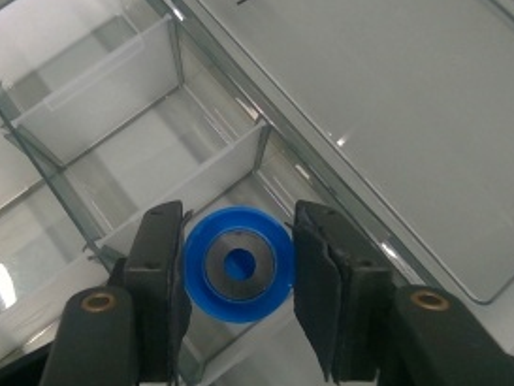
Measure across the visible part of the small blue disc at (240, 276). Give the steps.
Real size ≈ 2.7 cm
Edges: (240, 206), (240, 322)
Size in pixels = 322 - 206 = 116 px
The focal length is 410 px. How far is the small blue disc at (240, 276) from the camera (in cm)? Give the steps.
Distance = focal length × real size / size in pixels = 410 × 2.7 / 116 = 9.5 cm
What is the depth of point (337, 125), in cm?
16.2
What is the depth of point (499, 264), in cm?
14.7
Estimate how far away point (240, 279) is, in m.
0.095
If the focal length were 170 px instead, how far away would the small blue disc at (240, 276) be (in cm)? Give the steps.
Distance = focal length × real size / size in pixels = 170 × 2.7 / 116 = 4.0 cm
